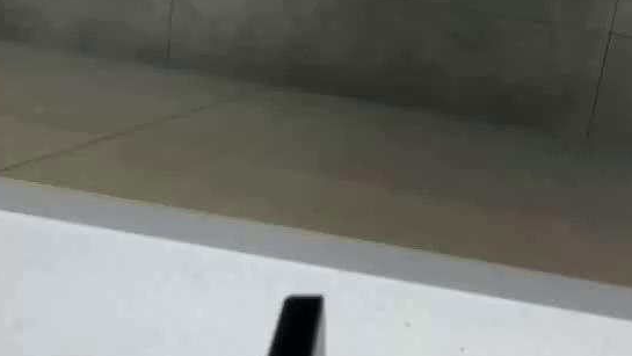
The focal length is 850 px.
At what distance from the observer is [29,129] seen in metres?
0.582

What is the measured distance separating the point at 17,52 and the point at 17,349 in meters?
0.765

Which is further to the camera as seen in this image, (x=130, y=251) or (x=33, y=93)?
(x=33, y=93)

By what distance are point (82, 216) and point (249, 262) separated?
0.246 feet

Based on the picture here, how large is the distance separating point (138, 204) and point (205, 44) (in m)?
0.898

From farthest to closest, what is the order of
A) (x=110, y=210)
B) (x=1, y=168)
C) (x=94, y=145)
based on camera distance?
(x=94, y=145)
(x=1, y=168)
(x=110, y=210)

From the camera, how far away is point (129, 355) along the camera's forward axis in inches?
14.28

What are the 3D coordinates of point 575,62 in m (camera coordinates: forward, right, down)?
(1.161, 0.360, -0.161)

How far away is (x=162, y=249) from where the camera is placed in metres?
0.352

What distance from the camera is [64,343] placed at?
1.205ft

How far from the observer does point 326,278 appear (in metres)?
0.340

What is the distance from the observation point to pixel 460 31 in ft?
3.880

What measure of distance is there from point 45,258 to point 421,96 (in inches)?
35.27

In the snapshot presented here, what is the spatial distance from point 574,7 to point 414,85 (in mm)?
242

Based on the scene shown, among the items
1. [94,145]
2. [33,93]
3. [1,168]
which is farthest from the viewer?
[33,93]

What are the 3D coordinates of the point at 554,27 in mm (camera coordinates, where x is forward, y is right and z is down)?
(1160, 329, -207)

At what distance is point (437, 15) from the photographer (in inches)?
46.65

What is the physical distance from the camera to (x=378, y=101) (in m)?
1.217

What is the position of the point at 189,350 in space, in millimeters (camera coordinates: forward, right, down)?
(357, -52, 72)

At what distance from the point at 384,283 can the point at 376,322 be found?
17 millimetres

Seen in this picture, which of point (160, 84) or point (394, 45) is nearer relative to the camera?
point (160, 84)

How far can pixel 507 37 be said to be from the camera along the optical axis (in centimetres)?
117.3

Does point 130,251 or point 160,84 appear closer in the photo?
point 130,251
